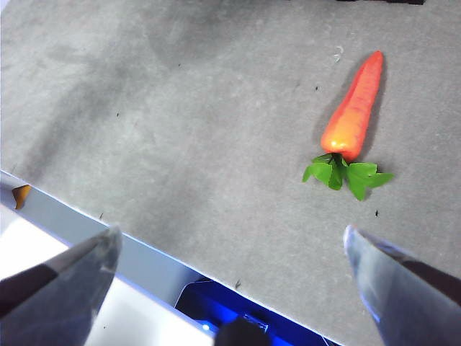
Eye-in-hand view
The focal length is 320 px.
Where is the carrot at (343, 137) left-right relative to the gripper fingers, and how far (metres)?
Right 0.109 metres.
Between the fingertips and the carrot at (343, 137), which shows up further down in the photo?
The fingertips.
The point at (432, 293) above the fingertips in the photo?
No.
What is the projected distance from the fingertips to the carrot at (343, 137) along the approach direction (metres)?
0.204 metres.
